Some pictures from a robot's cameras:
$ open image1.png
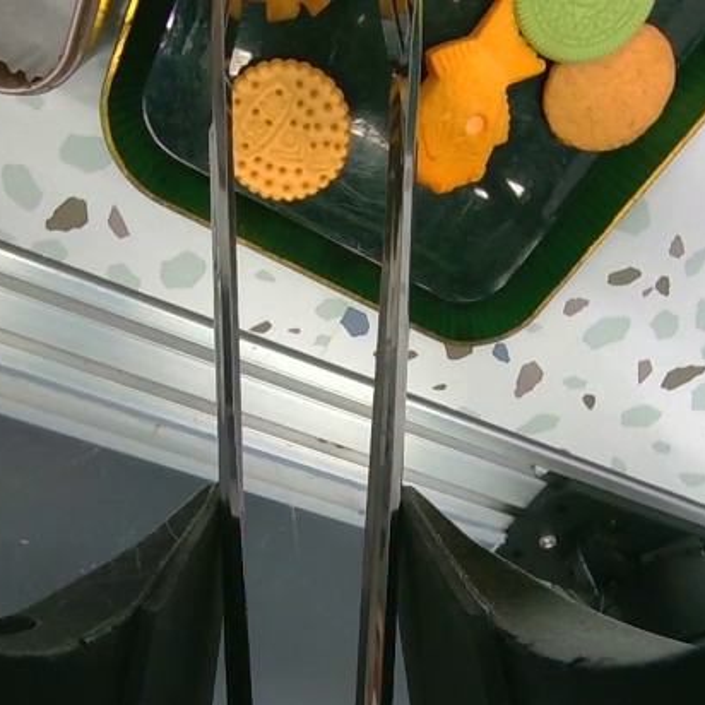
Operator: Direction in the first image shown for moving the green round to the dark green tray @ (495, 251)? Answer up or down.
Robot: down
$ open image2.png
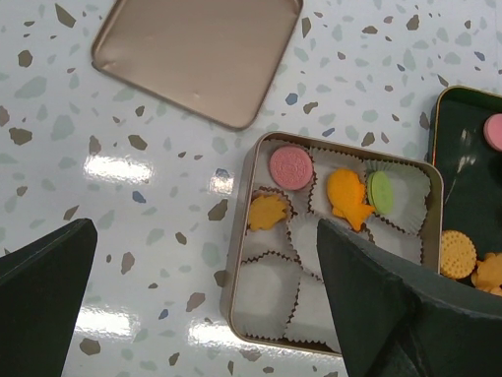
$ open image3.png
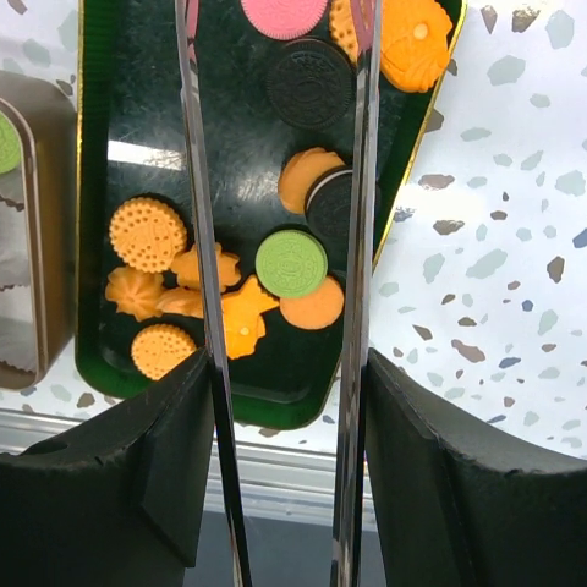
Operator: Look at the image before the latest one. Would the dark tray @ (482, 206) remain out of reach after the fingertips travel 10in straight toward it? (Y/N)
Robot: Y
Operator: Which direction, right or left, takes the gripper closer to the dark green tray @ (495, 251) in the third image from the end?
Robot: right
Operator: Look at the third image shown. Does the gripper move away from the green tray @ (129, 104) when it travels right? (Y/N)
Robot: Y
